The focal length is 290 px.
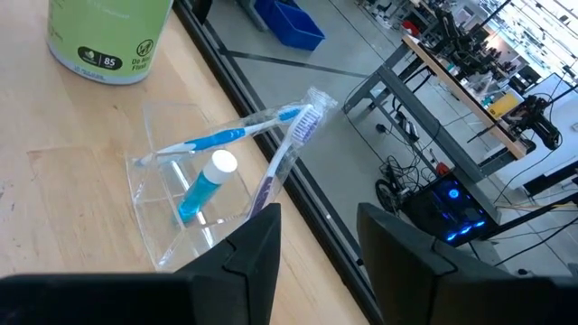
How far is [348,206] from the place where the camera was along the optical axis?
1.936 metres

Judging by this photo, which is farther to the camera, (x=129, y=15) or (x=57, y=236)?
(x=129, y=15)

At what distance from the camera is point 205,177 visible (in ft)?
0.805

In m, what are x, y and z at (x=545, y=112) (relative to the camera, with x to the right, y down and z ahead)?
(1.952, -0.393, 2.199)

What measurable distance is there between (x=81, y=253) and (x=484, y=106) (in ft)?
8.678

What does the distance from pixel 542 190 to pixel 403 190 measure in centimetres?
301.0

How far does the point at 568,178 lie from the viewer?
3.764m

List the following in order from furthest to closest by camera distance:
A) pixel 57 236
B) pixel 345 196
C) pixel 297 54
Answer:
1. pixel 297 54
2. pixel 345 196
3. pixel 57 236

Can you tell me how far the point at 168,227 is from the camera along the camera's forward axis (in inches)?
11.07

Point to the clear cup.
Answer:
(172, 236)

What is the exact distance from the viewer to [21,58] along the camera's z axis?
297mm

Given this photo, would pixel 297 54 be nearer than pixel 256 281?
No

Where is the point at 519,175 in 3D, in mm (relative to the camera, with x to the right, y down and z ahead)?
(3229, 165, 4054)

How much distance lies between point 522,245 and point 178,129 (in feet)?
11.807

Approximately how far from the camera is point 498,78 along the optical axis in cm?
226.8

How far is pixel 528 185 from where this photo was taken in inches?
160.92

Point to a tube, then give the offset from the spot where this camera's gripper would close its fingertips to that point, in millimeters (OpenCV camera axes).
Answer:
(203, 184), offset (-85, -1, 141)

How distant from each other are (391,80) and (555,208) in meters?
1.501

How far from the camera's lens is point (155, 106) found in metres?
0.363
